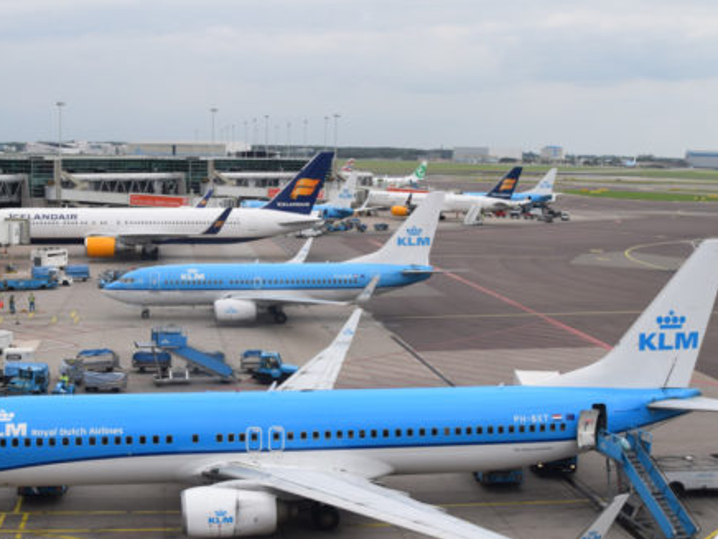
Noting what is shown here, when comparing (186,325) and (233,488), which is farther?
(186,325)

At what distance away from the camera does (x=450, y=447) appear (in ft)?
87.5

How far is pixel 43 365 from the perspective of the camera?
1580 inches

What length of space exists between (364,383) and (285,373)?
155 inches

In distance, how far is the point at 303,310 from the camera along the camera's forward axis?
6054cm

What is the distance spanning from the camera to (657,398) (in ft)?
91.8

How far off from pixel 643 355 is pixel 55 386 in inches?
1041

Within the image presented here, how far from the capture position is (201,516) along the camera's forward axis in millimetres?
22656

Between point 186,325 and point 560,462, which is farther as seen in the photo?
point 186,325

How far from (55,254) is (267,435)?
54.0 m

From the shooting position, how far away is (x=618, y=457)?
87.3 ft

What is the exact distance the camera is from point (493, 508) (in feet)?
91.6

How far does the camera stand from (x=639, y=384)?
2846 cm

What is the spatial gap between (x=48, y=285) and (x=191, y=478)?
153 ft

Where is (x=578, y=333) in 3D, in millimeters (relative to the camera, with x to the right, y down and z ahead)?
(13802, 4075, 54809)

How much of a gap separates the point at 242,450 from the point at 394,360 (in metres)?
22.3

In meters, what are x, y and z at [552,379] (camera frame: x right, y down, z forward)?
(6.86, 3.95, 30.89)

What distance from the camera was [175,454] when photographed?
82.2 ft

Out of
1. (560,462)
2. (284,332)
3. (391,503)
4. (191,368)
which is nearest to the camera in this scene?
(391,503)

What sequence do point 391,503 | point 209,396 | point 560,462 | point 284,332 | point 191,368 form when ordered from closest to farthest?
1. point 391,503
2. point 209,396
3. point 560,462
4. point 191,368
5. point 284,332

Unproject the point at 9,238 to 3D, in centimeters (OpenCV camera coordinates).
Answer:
(-3237, -288, 7656)

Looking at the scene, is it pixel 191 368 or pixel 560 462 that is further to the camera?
pixel 191 368

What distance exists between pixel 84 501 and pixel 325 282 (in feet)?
97.7
